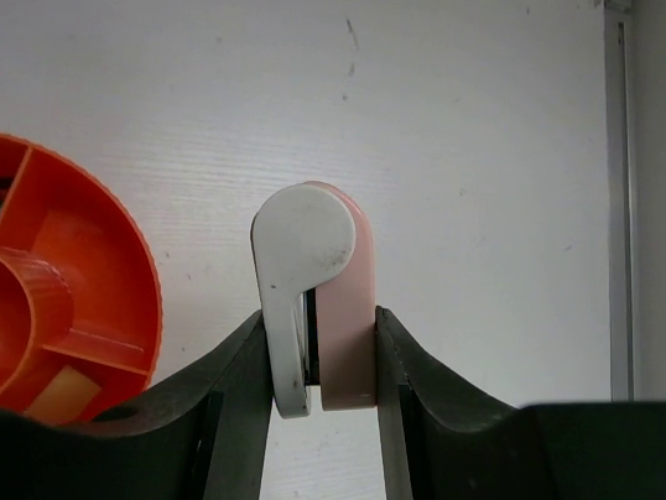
- Please determine whether the surface at (37, 151) is closer to the camera than the surface at (326, 27). Reply YES or NO.
- YES.
- Please determine whether the surface at (456, 76) is closer to the camera than the surface at (171, 21). Reply YES or NO.
- NO.
- Please determine whether the surface at (458, 281) is closer to the camera than the surface at (279, 354). Reply YES or NO.
- NO.
- Please report the distance between the lens and the surface at (83, 55). I need it in inches. Roughly is fine.
- 11 inches.
